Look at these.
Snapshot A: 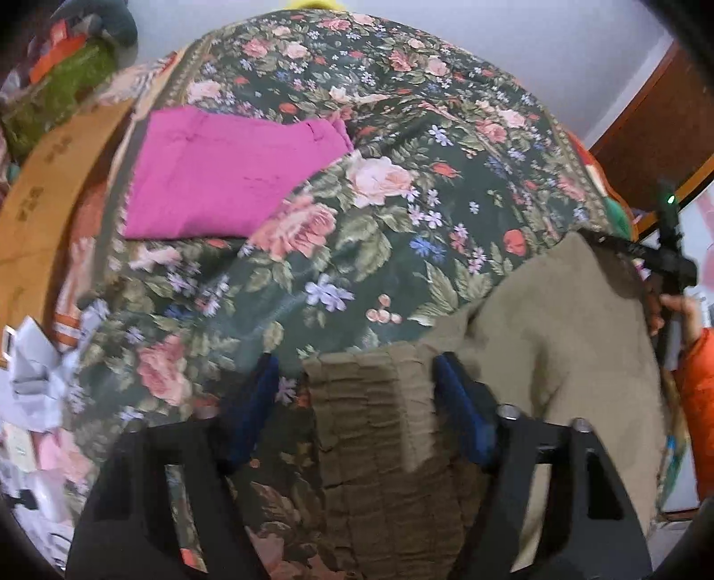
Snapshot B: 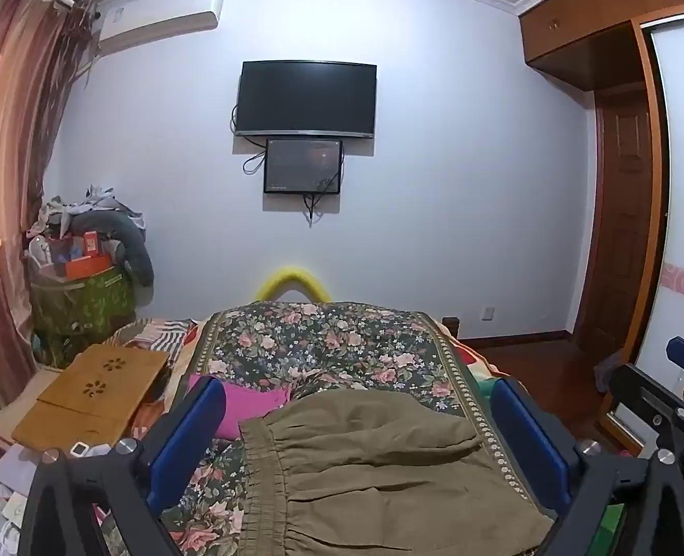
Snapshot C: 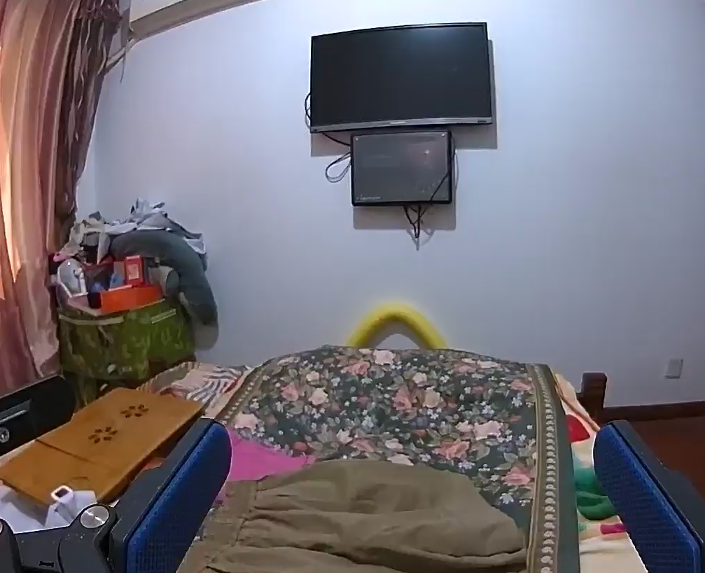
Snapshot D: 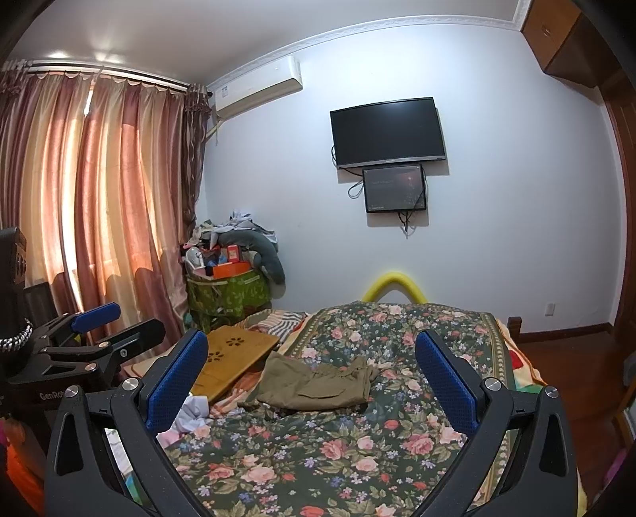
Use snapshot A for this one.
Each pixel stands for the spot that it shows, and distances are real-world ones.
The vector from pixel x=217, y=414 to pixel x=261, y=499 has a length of 75 mm.
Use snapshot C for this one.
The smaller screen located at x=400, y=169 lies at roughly 1641 mm from the camera.
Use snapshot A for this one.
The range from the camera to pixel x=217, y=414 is 71 mm.
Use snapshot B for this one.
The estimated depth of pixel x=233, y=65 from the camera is 1439 mm.
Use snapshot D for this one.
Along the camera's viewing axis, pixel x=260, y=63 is 1647 mm out.
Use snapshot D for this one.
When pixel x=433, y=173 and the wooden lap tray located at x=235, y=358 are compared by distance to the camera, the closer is the wooden lap tray located at x=235, y=358.
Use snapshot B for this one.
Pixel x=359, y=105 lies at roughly 1522 mm from the camera.
